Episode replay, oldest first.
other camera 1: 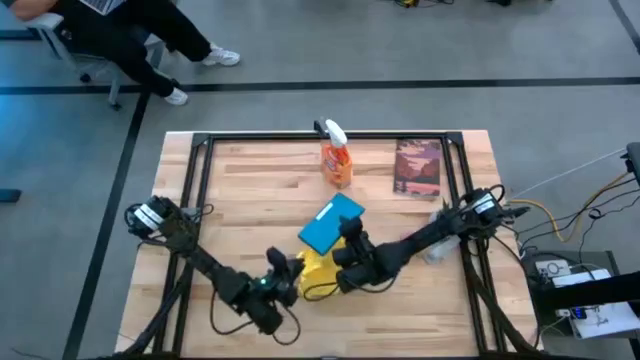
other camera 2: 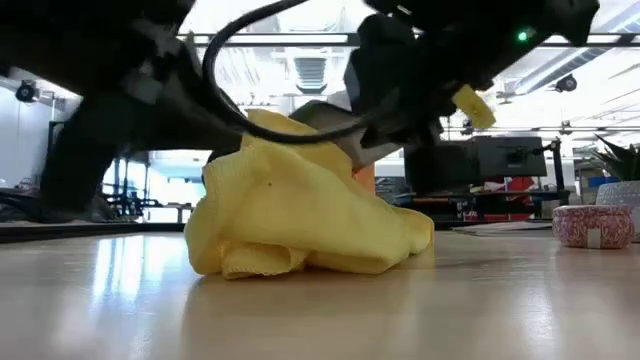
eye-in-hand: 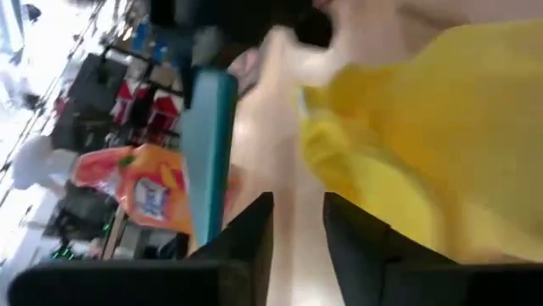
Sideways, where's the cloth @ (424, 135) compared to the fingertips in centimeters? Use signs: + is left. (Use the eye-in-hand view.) -8.5
